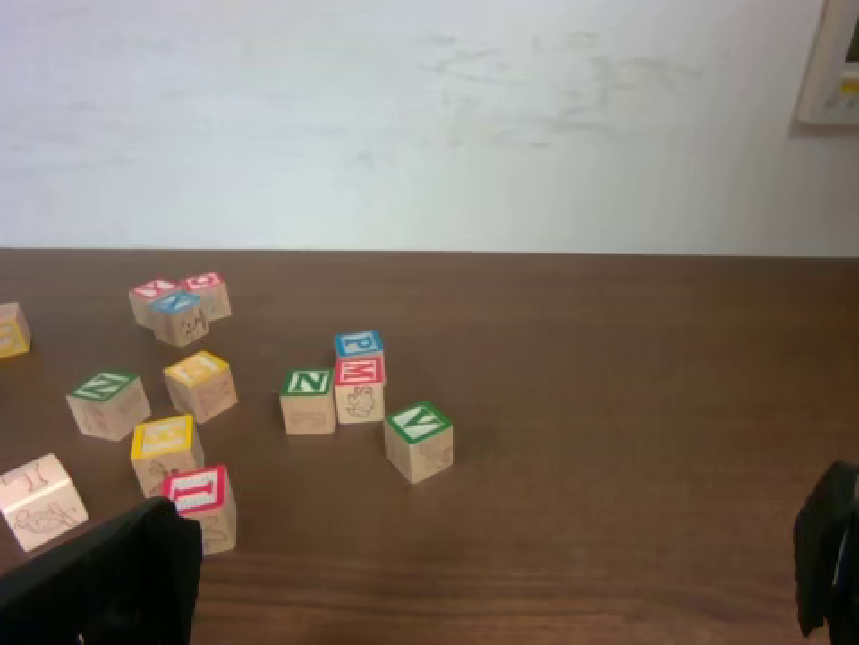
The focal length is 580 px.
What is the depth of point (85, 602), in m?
0.068
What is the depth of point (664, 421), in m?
0.387
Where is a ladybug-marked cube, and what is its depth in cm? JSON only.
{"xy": [108, 402], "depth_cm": 34.7}
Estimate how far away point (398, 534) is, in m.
0.301
